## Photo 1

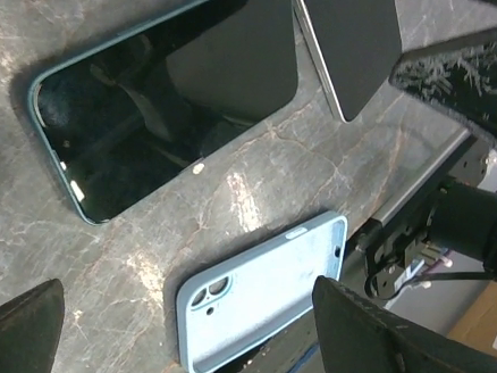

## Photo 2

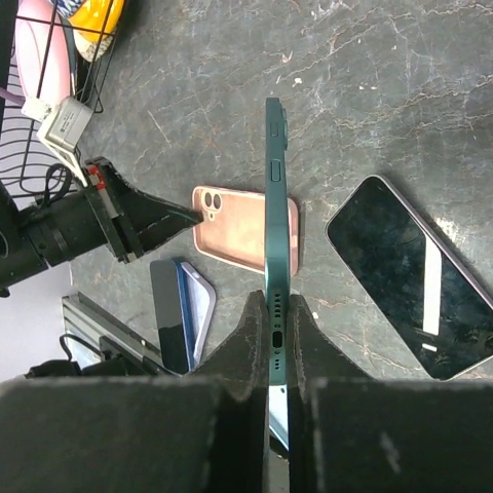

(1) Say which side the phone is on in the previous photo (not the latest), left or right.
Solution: left
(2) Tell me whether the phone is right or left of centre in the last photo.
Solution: right
